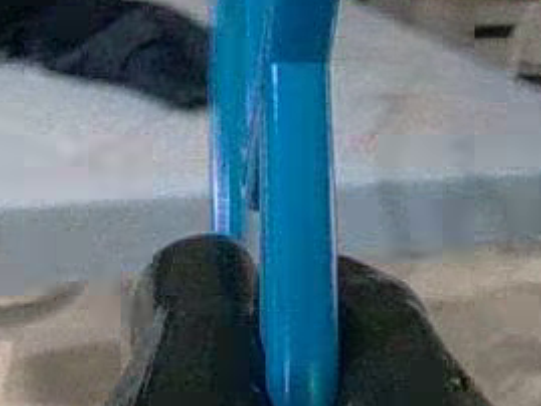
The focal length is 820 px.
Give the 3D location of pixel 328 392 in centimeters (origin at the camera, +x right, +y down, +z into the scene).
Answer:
(0.5, 1.6, 6.8)

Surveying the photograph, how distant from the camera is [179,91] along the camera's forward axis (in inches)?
16.99

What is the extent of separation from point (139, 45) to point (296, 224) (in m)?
0.396

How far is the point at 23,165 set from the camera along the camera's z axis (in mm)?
350

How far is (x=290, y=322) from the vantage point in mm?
69

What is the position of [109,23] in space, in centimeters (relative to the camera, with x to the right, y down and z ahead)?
(-9.4, -10.5, 47.8)

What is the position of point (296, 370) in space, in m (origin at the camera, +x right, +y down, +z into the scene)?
(0.002, 0.014, 0.068)

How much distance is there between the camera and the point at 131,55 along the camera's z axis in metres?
0.447

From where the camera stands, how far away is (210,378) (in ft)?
0.217

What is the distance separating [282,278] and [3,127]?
34.4cm

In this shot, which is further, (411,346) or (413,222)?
(413,222)

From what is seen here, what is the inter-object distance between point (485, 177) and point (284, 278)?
0.327m

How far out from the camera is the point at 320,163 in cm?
7.5

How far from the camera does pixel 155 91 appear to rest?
43.5 cm

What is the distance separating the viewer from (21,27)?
1.578 ft

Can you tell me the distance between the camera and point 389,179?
370 mm

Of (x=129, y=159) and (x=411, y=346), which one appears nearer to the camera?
(x=411, y=346)

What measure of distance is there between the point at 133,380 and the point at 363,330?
21 millimetres

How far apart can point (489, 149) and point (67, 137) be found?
0.204 m
